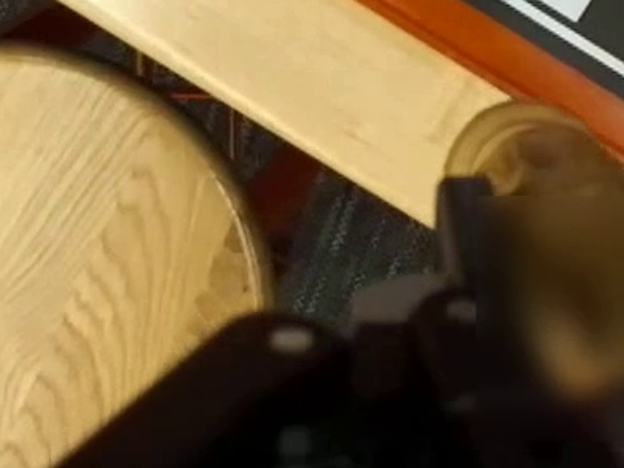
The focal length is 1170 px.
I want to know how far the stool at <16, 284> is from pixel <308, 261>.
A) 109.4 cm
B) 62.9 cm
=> B
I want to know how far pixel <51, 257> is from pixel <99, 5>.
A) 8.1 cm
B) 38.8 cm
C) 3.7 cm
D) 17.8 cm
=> B
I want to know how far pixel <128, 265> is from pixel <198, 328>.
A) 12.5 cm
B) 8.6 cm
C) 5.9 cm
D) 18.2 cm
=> C
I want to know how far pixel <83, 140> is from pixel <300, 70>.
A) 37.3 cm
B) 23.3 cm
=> A
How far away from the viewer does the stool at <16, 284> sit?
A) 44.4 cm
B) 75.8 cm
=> B
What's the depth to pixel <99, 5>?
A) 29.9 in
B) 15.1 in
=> B
